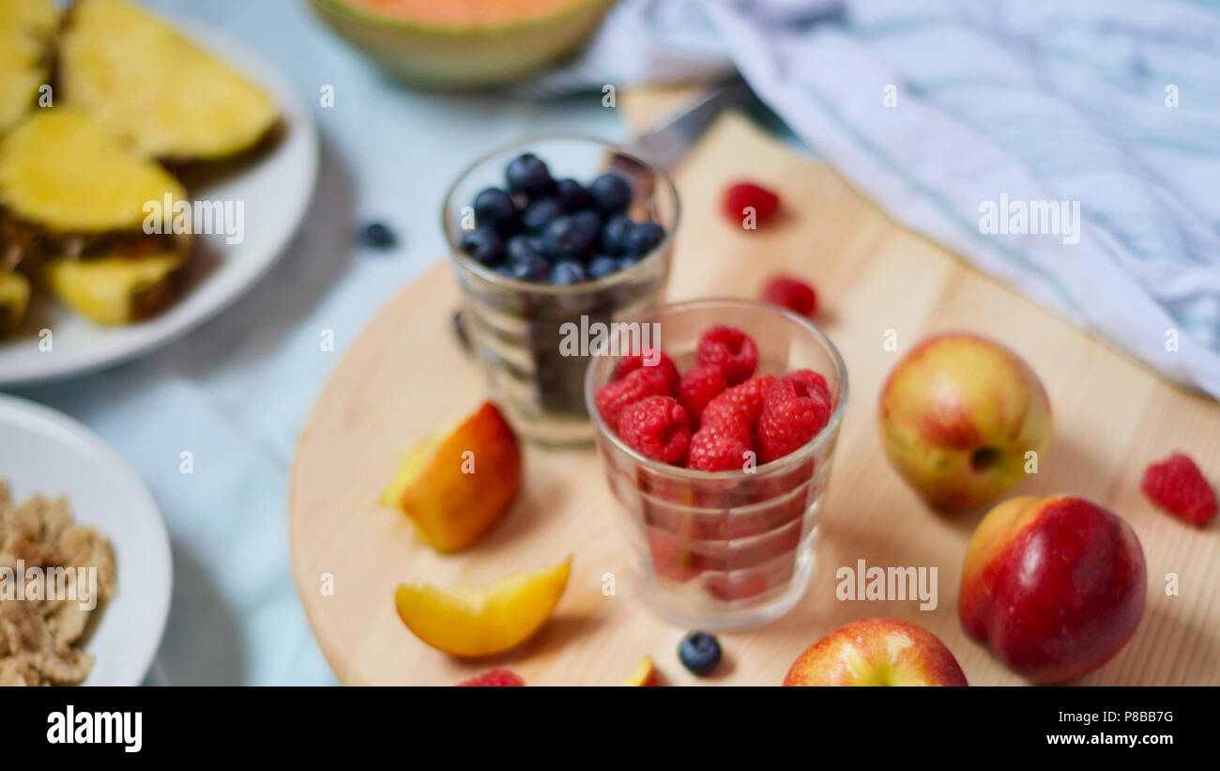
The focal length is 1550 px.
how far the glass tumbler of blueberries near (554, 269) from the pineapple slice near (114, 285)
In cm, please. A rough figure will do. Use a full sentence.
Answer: The distance from the glass tumbler of blueberries near (554, 269) to the pineapple slice near (114, 285) is 17 cm.
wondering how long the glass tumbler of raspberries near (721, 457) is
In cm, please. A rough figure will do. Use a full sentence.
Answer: At full length, the glass tumbler of raspberries near (721, 457) measures close to 10 cm.
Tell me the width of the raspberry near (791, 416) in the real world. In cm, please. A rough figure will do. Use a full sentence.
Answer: The span of the raspberry near (791, 416) from edge to edge is 2 cm.
